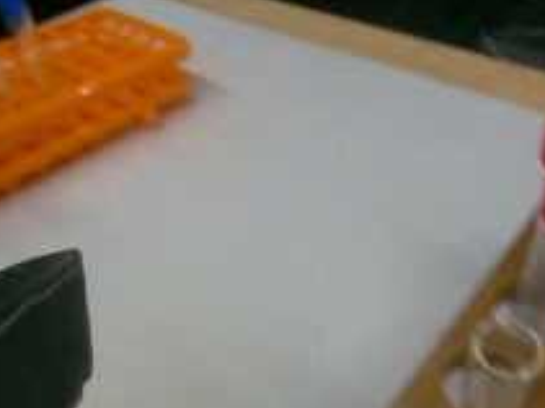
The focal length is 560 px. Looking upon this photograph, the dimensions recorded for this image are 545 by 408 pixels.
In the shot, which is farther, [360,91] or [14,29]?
[360,91]

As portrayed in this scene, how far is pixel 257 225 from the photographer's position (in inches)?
12.86

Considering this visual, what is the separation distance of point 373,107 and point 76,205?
0.217m

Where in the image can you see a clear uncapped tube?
(504,362)

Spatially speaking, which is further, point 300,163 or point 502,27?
point 502,27

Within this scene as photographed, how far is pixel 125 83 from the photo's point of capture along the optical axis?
393mm

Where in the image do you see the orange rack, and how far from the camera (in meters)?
[14, 102], 0.368 meters

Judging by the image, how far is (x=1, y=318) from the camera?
67 mm

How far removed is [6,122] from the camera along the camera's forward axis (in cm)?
35.1

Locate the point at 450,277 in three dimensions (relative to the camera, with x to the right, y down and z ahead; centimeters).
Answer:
(9.1, 3.8, 28.0)

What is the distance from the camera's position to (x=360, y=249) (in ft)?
0.995

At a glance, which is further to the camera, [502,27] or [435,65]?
[502,27]

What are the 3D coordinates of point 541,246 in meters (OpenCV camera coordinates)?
(0.069, 0.011, 0.141)

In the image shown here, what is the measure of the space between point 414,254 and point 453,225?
33 mm

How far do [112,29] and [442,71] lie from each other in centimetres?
27.6

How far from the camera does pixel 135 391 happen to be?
24.8 centimetres

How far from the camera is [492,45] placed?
1.843 m

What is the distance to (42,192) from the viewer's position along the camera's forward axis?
1.221ft

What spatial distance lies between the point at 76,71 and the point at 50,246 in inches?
5.28
